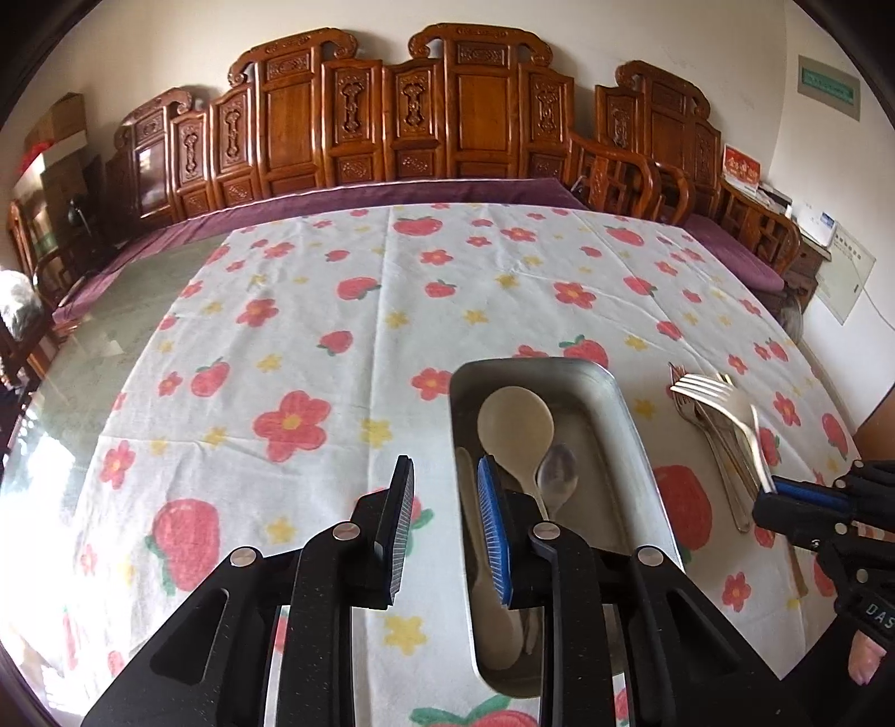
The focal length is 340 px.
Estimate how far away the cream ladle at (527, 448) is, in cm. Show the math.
Real span: about 4.7 cm
Opposite edges: (504, 469), (554, 426)
Apparent span = sqrt((554 - 504)^2 + (469 - 426)^2) = 66 px
Depth = focal length * real span / apparent span = 340 * 4.7 / 66 = 24.2 cm
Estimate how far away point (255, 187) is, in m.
1.01
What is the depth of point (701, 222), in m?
1.00
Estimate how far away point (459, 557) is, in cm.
19.8
